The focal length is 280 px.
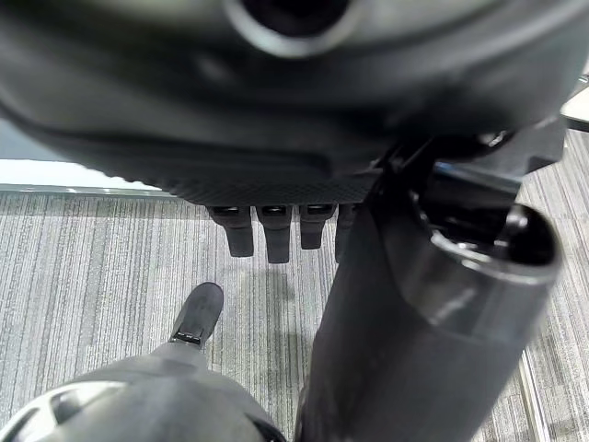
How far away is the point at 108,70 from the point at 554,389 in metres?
0.919

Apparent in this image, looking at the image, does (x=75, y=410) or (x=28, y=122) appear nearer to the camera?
(x=28, y=122)

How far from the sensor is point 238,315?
0.590 meters

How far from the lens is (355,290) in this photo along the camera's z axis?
67 mm

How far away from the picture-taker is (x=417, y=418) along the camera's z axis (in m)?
0.061

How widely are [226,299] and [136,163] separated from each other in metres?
0.560

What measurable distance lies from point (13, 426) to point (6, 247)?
57.6 cm

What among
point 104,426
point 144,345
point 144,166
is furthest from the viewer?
point 144,345

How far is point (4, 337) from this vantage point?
1.659 ft

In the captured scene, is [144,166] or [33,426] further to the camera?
[33,426]

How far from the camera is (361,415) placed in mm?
69

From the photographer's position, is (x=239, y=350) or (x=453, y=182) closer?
(x=453, y=182)

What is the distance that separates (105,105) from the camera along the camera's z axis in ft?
0.173

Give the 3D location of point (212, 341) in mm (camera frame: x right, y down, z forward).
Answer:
(-194, 222, 568)

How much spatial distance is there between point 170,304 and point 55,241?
25.4 centimetres

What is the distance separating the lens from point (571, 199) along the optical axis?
0.814 meters

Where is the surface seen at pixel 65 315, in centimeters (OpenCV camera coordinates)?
(-46.4, 16.0, 53.3)

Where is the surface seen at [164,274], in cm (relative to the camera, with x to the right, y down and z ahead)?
(-29.4, 8.8, 57.4)

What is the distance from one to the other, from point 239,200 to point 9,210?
717mm

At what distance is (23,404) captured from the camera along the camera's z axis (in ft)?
1.590

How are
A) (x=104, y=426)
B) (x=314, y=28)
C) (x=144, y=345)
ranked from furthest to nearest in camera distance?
(x=144, y=345) > (x=104, y=426) > (x=314, y=28)

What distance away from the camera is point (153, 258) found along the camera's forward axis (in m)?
0.575
